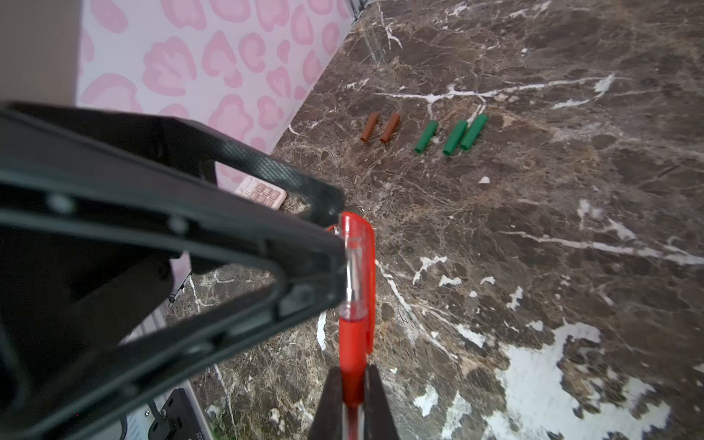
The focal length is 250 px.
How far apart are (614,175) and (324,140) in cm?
35.4

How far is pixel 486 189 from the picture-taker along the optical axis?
0.266 meters

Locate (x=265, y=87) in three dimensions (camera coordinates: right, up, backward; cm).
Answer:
(-17.4, 25.7, -50.9)

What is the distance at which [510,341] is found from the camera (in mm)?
211

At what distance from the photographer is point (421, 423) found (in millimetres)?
218

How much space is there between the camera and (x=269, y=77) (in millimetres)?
508

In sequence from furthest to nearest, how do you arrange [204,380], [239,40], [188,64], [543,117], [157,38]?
1. [239,40]
2. [188,64]
3. [157,38]
4. [204,380]
5. [543,117]

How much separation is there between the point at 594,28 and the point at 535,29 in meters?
0.057

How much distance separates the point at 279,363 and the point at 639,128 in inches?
17.05

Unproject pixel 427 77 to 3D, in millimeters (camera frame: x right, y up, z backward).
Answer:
(115, 196, -362)

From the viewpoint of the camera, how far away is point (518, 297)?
0.219 m

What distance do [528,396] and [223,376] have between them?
13.80 inches

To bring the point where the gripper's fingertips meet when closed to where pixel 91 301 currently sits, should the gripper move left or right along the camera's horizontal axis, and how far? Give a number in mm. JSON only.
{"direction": "left", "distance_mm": 75}

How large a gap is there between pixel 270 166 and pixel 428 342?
218 millimetres

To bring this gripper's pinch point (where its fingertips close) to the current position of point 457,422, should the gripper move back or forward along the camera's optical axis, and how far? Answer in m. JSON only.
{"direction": "forward", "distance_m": 0.113}

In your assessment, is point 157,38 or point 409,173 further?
point 157,38

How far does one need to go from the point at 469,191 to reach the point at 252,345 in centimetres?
27.4

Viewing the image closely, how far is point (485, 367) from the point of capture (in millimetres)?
212

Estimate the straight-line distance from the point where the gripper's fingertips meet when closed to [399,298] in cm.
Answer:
18.3

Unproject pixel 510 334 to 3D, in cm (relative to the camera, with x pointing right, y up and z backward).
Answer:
(13.9, -9.2, -21.2)

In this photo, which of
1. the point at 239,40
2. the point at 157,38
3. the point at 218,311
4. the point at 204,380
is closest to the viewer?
the point at 218,311

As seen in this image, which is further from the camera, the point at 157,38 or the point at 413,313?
the point at 157,38

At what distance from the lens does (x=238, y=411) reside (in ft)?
1.006

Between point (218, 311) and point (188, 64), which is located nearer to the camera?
point (218, 311)

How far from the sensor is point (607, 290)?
19.5 centimetres

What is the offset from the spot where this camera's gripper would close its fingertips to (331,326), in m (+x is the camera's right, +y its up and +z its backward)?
(-0.021, -0.067, -0.197)

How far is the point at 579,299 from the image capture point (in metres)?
0.200
